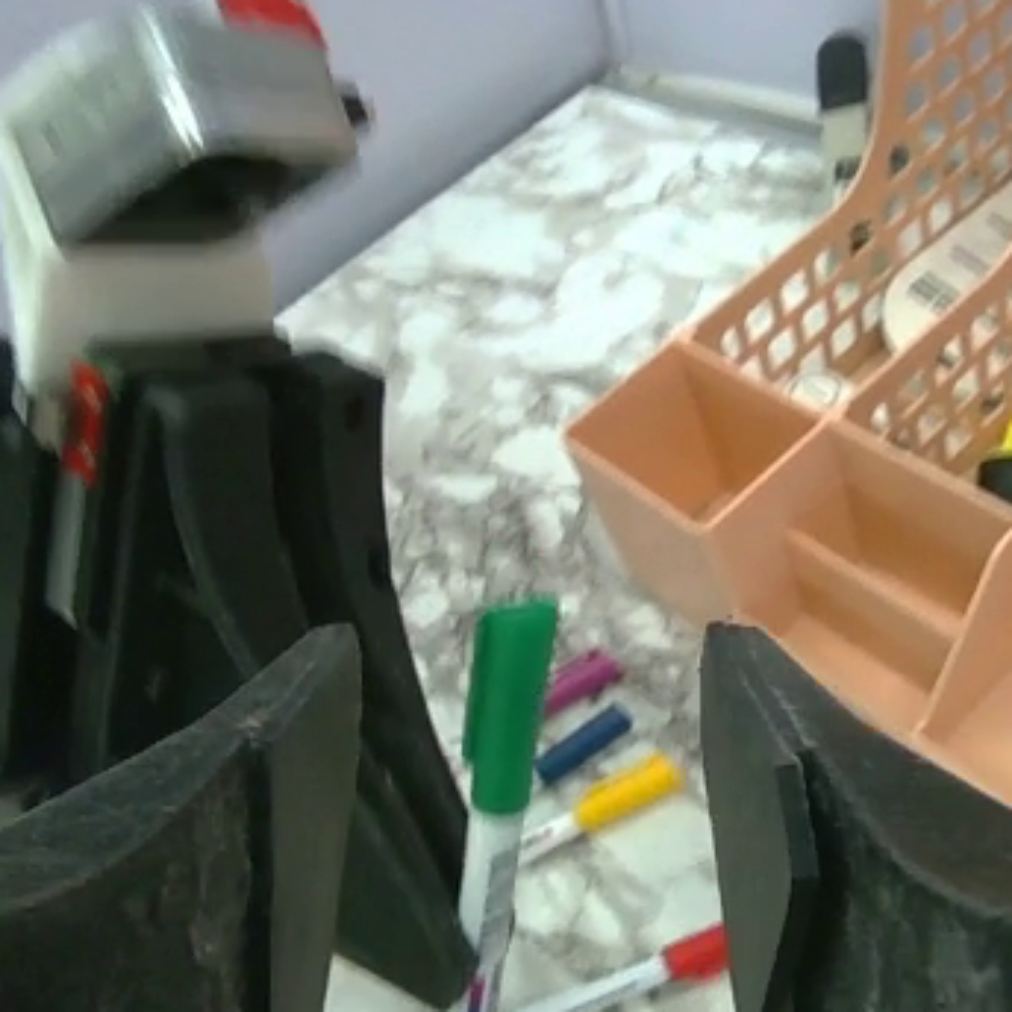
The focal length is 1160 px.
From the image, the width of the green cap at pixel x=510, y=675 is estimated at 1.3cm.
